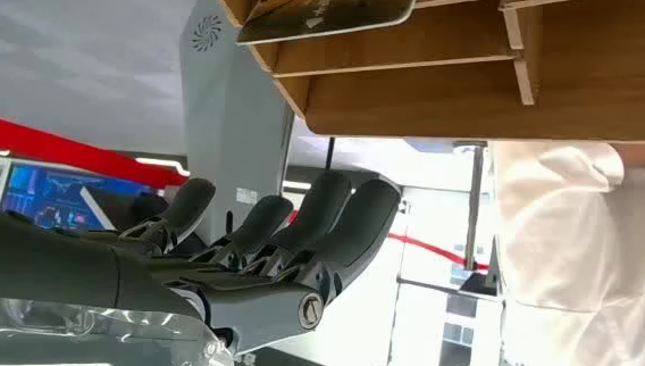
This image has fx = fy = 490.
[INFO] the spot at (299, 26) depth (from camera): 14.4 centimeters.
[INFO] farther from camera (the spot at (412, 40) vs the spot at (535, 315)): The spot at (535, 315).
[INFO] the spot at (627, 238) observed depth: 50.8 centimeters.
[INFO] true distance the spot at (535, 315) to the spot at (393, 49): 42.1 centimeters.
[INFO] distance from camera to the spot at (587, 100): 19.1 centimeters.
